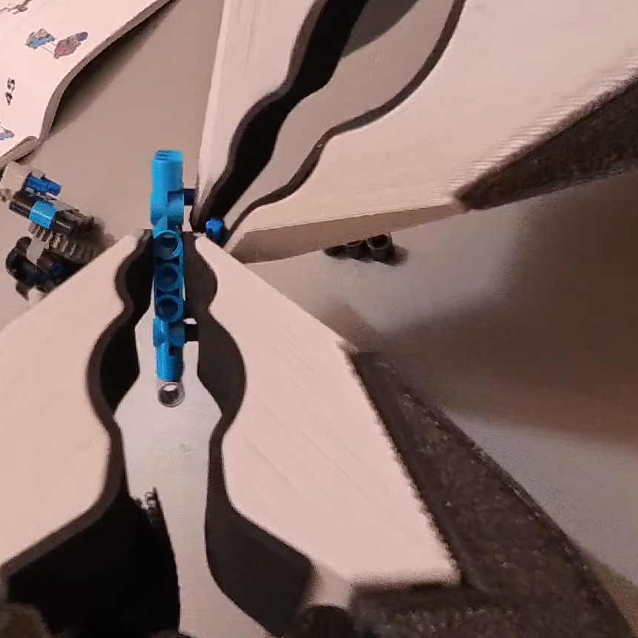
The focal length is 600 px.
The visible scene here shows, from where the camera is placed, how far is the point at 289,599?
0.237 ft

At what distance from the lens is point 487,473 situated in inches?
3.28

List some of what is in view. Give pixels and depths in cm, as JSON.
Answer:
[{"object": "grey bench", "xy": [622, 390], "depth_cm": 17.2}, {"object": "blue beam", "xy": [164, 274], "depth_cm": 14.0}]

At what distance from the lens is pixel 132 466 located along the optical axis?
0.186 meters

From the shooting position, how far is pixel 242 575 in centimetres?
7.5

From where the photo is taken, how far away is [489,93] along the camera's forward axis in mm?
97

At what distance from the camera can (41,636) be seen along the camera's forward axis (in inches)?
2.13

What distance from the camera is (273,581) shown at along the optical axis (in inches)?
2.86
